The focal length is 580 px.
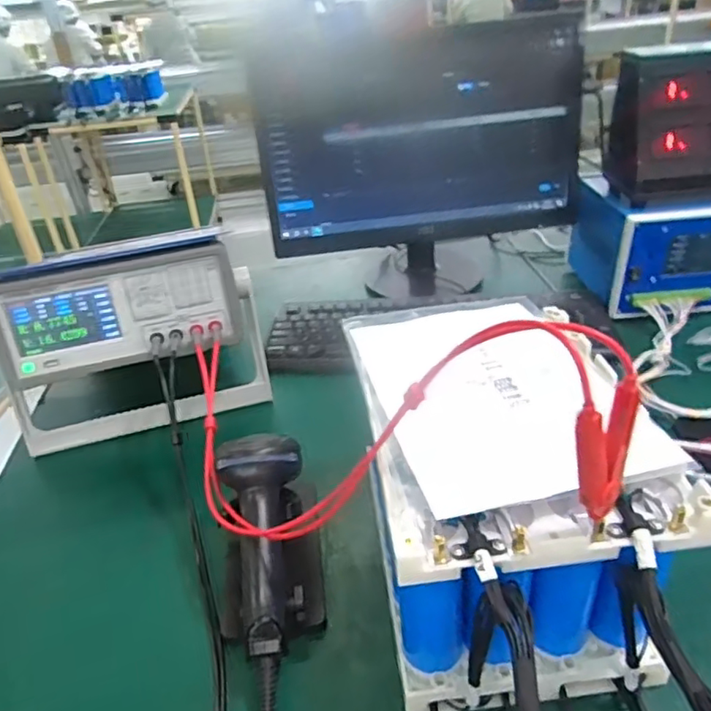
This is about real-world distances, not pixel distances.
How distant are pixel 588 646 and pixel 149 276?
0.488 m

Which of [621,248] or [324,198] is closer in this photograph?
[621,248]

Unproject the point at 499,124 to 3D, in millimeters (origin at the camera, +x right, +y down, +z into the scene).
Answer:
(189, -304, 768)

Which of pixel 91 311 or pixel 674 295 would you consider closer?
pixel 91 311

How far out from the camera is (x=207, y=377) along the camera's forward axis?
525 millimetres

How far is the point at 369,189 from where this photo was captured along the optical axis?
0.824 metres

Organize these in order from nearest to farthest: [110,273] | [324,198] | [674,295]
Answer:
1. [110,273]
2. [674,295]
3. [324,198]

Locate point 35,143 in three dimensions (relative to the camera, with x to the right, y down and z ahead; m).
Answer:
(-1.263, -0.839, 2.284)

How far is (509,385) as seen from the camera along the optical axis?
411 mm

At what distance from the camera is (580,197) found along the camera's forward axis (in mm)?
803

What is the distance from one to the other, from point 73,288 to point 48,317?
37 mm

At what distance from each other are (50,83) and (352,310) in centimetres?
223.8

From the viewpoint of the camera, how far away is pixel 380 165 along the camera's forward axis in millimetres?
808

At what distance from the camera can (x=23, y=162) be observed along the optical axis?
222.5cm

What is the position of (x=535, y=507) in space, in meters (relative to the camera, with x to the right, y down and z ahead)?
(0.103, 0.087, 0.337)

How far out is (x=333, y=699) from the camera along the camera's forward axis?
39.6 cm

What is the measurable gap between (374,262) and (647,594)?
2.457ft

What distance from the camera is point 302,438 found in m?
0.677

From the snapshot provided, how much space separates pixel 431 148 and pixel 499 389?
1.598 feet

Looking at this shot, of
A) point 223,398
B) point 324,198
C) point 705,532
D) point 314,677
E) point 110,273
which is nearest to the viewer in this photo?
point 705,532

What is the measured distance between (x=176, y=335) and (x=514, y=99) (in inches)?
22.63

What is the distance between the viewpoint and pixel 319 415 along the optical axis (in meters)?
0.682

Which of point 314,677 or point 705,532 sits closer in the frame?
point 705,532
